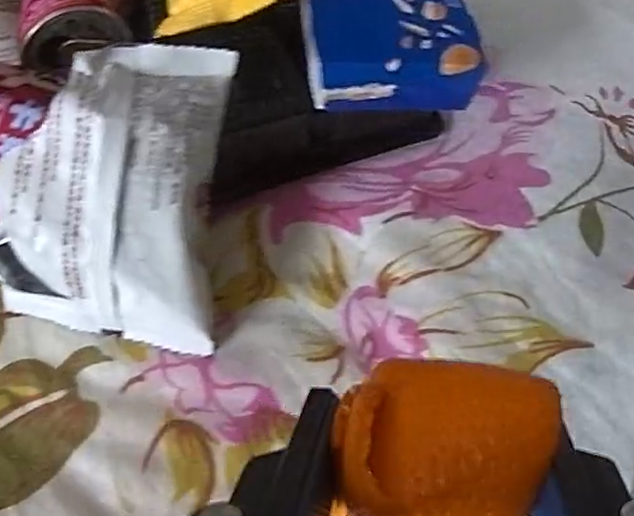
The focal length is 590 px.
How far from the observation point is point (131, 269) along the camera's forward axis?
0.173 meters

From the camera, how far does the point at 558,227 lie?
22.5 cm

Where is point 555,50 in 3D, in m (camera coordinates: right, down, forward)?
(0.123, -0.112, 0.279)

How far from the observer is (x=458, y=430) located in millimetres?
97

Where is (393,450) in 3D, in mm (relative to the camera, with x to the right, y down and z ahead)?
(12, 33, 97)

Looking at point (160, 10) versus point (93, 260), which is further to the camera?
point (160, 10)

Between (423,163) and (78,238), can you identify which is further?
(423,163)

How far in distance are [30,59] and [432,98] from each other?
157 mm

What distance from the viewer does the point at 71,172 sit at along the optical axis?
0.538ft

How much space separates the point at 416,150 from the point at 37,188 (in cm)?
14.6

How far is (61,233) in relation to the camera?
0.545 ft

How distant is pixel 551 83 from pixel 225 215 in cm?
17.2

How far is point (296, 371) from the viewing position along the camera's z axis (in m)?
0.195

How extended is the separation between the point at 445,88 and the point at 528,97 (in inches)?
3.59

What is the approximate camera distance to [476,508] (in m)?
0.093

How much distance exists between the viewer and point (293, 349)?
198 millimetres

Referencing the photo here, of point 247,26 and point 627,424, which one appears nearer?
point 627,424

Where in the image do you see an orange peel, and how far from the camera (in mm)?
(444, 471), 94 mm
